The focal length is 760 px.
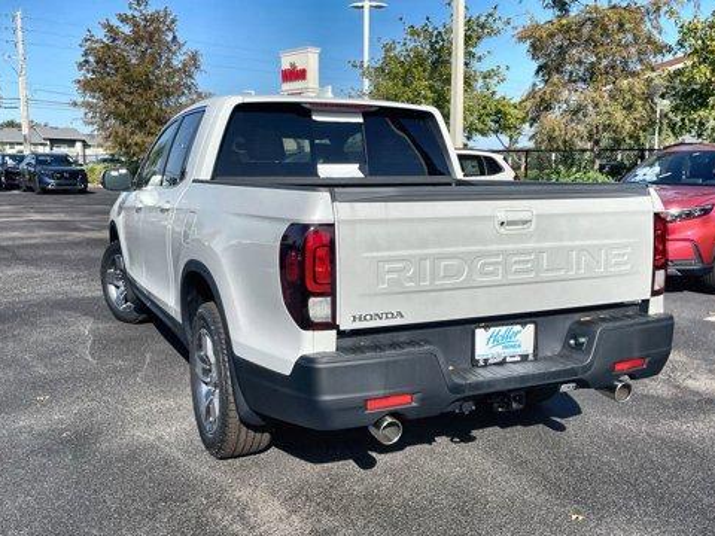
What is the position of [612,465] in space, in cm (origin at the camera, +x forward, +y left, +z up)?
(398, -135, -105)

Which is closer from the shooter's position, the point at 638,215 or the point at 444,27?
the point at 638,215

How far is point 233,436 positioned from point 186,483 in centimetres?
31

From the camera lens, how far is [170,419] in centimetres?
467

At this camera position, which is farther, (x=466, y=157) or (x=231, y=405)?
(x=466, y=157)

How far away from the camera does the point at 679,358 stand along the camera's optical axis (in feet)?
20.0

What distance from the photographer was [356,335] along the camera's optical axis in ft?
10.7

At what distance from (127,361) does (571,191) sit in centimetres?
380

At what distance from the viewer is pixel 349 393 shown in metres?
3.13

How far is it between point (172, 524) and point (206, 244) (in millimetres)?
1397

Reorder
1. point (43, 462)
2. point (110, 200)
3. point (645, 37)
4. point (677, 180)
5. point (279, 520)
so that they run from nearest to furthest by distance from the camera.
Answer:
point (279, 520) → point (43, 462) → point (677, 180) → point (645, 37) → point (110, 200)

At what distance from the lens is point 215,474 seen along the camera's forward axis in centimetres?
388

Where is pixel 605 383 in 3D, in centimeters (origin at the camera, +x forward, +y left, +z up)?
(378, -125, -58)

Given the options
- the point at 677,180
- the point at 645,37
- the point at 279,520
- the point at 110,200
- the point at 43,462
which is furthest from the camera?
the point at 110,200

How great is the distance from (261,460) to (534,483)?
4.66ft

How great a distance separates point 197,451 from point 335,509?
1.03 metres

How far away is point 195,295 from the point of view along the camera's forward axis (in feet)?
14.3

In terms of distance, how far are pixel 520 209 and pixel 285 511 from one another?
1769 mm

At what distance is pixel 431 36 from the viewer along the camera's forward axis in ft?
69.7

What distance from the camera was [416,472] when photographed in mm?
3899

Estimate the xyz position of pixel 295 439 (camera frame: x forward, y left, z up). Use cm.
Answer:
(433, 35, -98)

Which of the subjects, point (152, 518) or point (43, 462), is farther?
point (43, 462)

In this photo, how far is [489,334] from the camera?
3.57 m
